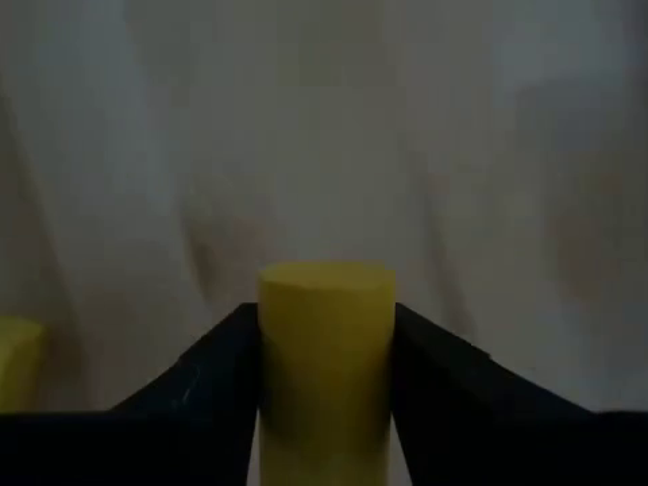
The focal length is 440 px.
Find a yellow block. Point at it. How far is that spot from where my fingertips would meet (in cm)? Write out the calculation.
Where the fingertips would meet: at (323, 320), depth ~ 10.9 cm
Yellow block: at (326, 301), depth ~ 7.9 cm
Forward = object depth - fingertip depth = 7.9 - 10.9 = -3.0 cm
Right of the fingertips ~ -0.2 cm
Down from the fingertips ~ -0.8 cm
Distance = sqrt(forward**2 + right**2 + down**2) = sqrt((-3.0)**2 + (-0.2)**2 + (-0.8)**2) = 3.1 cm
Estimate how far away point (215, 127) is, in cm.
15.2
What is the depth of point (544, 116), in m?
0.18
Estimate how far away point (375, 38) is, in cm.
16.3
